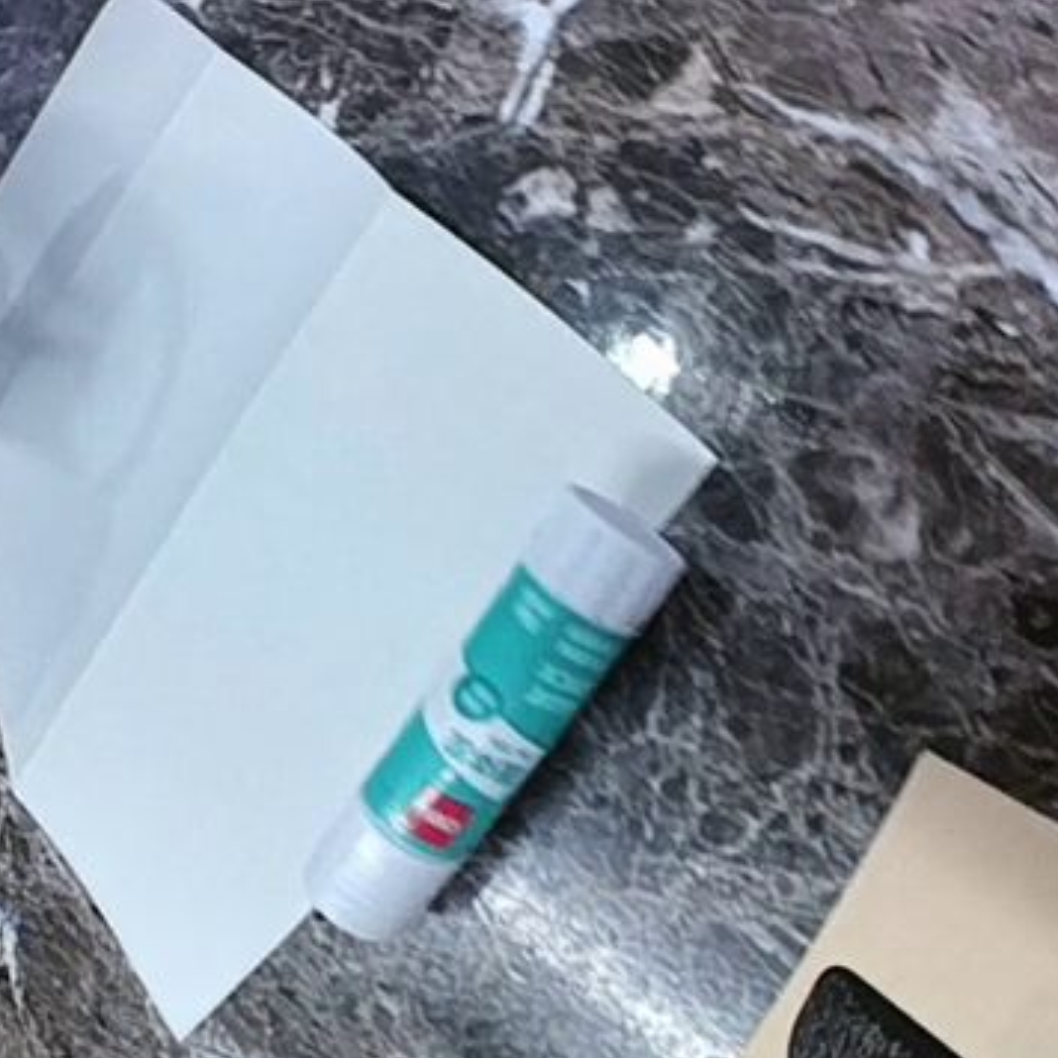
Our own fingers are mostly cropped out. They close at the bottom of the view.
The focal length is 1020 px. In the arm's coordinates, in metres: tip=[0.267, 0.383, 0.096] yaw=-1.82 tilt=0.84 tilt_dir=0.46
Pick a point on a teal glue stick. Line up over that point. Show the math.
Teal glue stick: at (595, 572)
Going straight down, the gripper lands at: (677, 886)
Gap right in the image ≈ -0.005 m
Gap up in the image ≈ 0.052 m
Image right, in the arm's axes = (cos(yaw), sin(yaw)) = (cos(-1.82), sin(-1.82)) = (-0.247, -0.969)
Image up, in the arm's axes = (-sin(yaw), cos(yaw)) = (0.969, -0.247)
Move = gap right * image right + gap up * image up = -0.005 * (-0.247, -0.969) + 0.052 * (0.969, -0.247) = (0.052, -0.008) m
Target = tip + move = (0.267, 0.383) + (0.052, -0.008) = (0.319, 0.375) m
Distance to move = sqrt(0.052^2 + (-0.008)^2) = 0.053 m
Lined up to begin with (within 0.02 m)? 0.053 >= 0.02, so no
